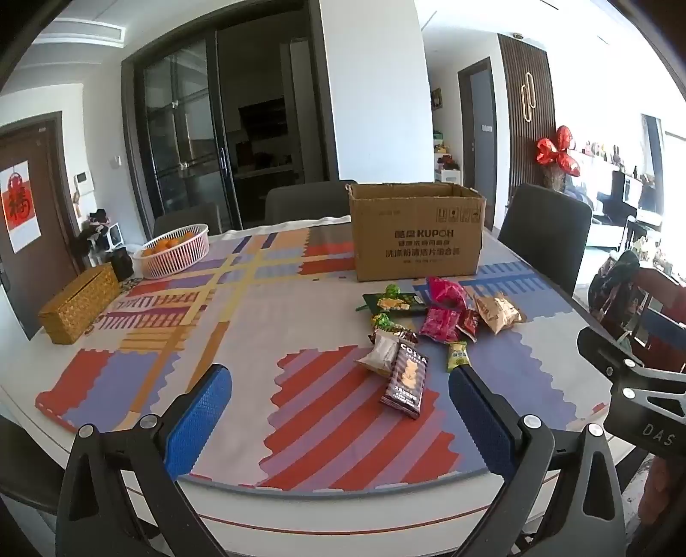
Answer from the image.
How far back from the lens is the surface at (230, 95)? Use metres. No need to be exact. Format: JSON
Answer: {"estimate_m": 2.71}
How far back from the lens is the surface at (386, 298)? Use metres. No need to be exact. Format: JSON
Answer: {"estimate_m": 0.37}
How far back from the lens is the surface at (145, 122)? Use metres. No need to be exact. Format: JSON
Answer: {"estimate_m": 1.26}
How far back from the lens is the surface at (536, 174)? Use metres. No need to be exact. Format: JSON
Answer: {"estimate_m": 1.98}
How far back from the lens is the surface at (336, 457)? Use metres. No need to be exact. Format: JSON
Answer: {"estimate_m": 0.20}
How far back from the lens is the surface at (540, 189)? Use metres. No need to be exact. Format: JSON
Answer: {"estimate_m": 0.70}
